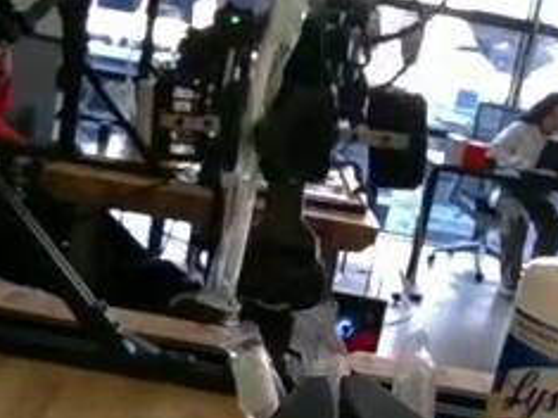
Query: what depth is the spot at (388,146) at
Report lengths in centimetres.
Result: 56.3
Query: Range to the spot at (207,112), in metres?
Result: 0.556
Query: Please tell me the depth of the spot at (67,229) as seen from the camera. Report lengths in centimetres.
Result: 180.6
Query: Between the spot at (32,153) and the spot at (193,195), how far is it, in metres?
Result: 0.412
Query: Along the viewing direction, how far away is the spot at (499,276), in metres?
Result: 4.039
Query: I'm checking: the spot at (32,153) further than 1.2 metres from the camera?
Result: Yep
